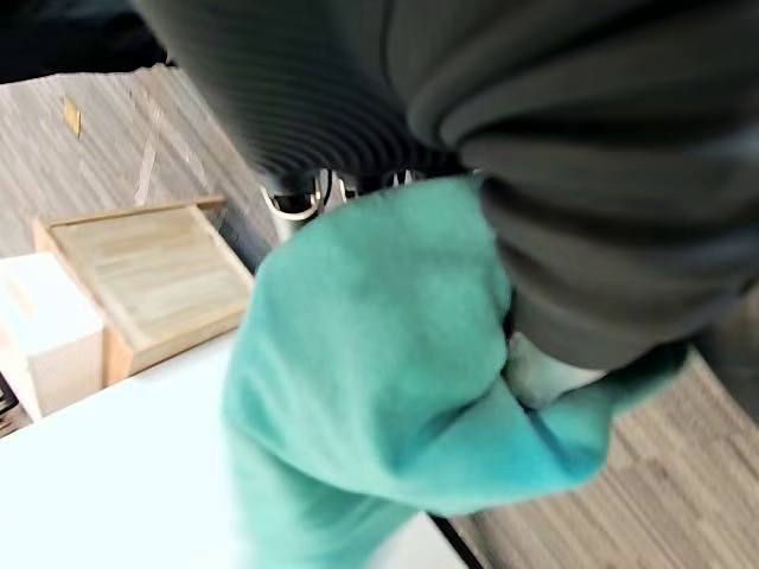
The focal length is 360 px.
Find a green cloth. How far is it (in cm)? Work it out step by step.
Pixel: (369, 357)
Edges: (371, 196), (488, 507)
Apparent size = sqrt((488 - 371)**2 + (507 - 196)**2) = 332 px
Actual size ~ 8.4 cm
Distance from the camera = focal length * actual size / apparent size = 360 * 8.4 / 332 = 9.1 cm
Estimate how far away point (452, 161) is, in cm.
9.0
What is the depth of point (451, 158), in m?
0.088
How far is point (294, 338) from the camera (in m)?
0.089
